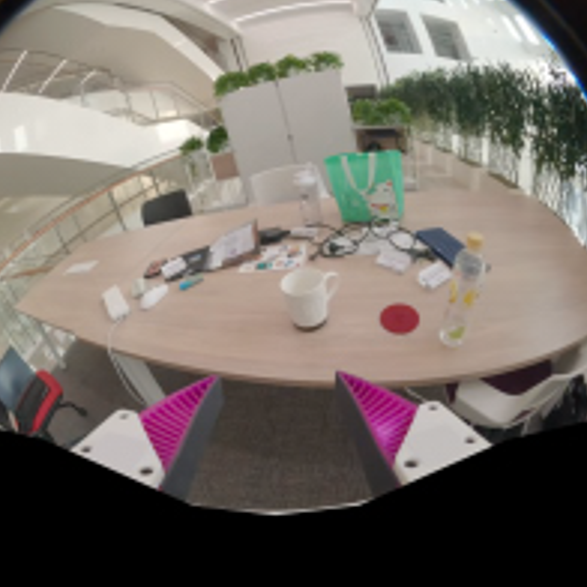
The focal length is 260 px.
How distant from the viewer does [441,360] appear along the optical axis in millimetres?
425

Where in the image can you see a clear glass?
[456,312]

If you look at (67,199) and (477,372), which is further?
(67,199)

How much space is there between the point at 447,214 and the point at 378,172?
14.25 inches

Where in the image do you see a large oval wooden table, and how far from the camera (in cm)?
(226, 327), 62.1 cm

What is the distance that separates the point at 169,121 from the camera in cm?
423.9

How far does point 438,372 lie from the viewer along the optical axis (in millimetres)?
409

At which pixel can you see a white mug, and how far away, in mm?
[309, 297], 510 mm

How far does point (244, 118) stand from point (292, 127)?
24.01 inches

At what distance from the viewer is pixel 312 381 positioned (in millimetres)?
464

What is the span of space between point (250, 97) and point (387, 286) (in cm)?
306.6

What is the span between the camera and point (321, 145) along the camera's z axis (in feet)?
9.03

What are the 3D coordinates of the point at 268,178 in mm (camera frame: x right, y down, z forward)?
(-132, -623, 1320)

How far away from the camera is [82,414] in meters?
1.15

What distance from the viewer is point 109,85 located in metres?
2.52

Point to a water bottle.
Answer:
[471, 265]

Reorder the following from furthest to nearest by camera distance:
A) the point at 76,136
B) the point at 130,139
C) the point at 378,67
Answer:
the point at 378,67 → the point at 130,139 → the point at 76,136

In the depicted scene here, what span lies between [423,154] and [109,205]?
5829 mm

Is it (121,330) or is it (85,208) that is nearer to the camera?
(121,330)

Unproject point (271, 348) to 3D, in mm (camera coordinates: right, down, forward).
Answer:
(-46, 117, 544)

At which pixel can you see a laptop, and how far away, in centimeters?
(229, 253), 91.3 centimeters

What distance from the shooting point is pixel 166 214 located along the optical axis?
1800mm

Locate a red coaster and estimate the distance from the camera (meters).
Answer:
(399,318), 0.536 meters
